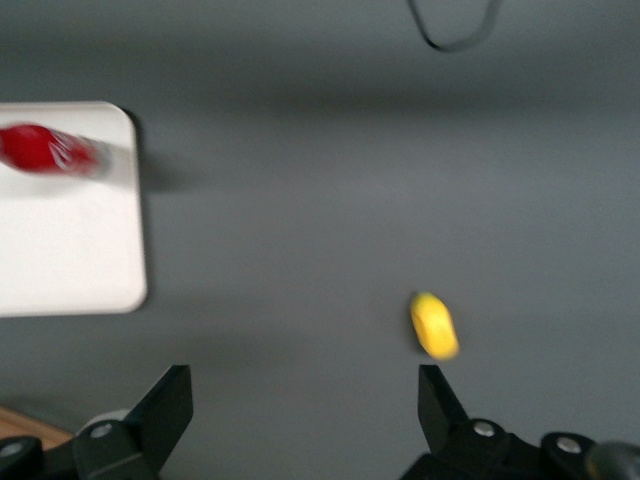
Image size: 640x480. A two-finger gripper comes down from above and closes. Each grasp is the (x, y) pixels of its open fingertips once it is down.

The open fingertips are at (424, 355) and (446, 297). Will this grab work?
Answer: Yes

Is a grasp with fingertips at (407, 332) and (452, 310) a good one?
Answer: Yes

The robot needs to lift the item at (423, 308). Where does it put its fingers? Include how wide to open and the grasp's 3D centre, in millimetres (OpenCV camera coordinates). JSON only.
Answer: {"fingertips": [[408, 330], [452, 316]], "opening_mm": 61, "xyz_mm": [138, 109, 503]}

